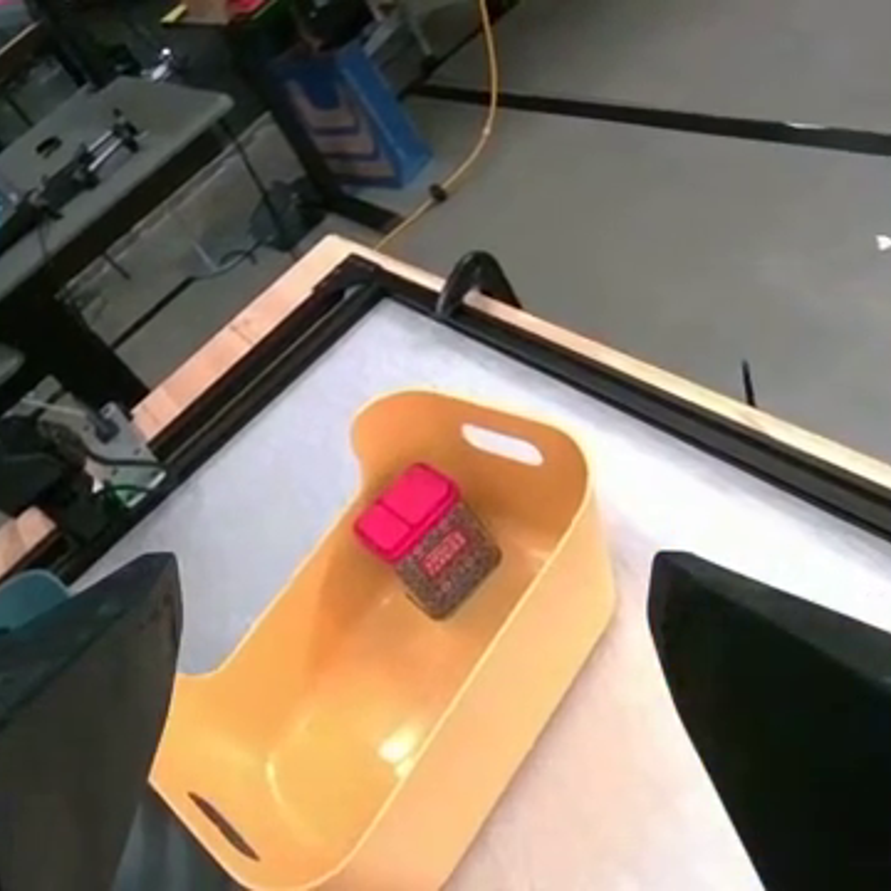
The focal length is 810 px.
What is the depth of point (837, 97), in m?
1.958
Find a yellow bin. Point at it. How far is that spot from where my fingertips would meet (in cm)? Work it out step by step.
Where the fingertips would meet: at (422, 585), depth: about 10.9 cm
Yellow bin: at (347, 743), depth: about 51.4 cm
Forward = object depth - fingertip depth = 51.4 - 10.9 = 40.5 cm
Right of the fingertips: about -0.8 cm
Down from the fingertips: about 17.1 cm
Straight-line distance = sqrt(forward^2 + right^2 + down^2) = sqrt(40.5^2 + (-0.8)^2 + 17.1^2) = 44.0 cm
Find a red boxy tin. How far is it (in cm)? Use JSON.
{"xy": [419, 528], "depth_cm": 48.9}
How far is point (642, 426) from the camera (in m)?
0.562
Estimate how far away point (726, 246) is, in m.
1.816
